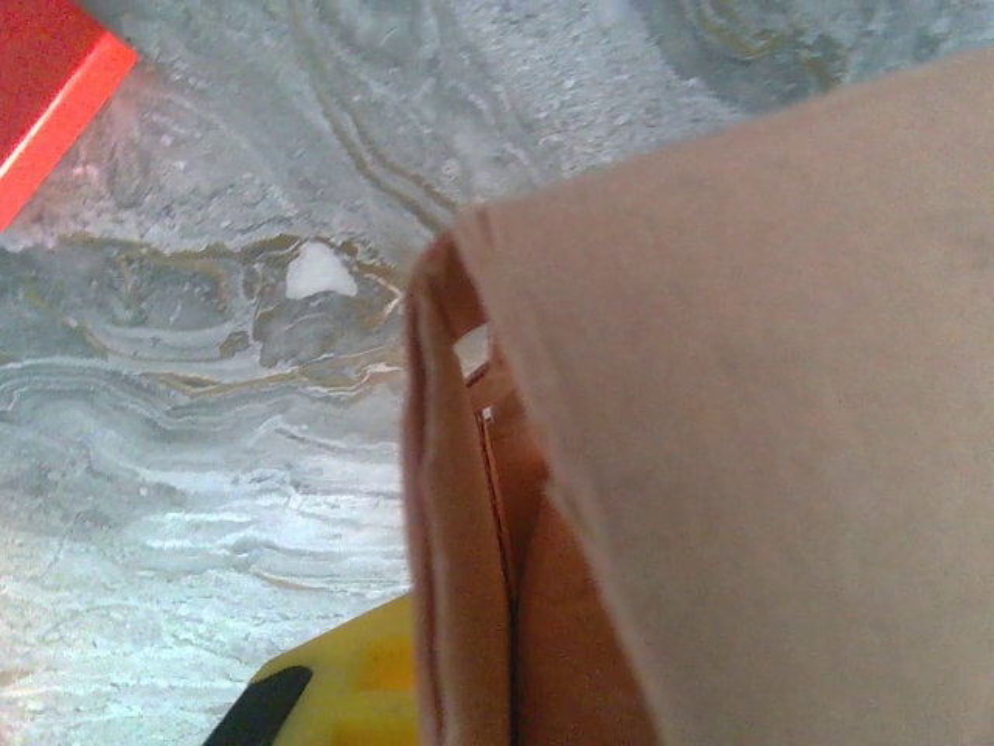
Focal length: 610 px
Prompt: Determine whether the small red block located at (64, 62) is within 200 millimetres of the end-effector fingertips.
Response: yes

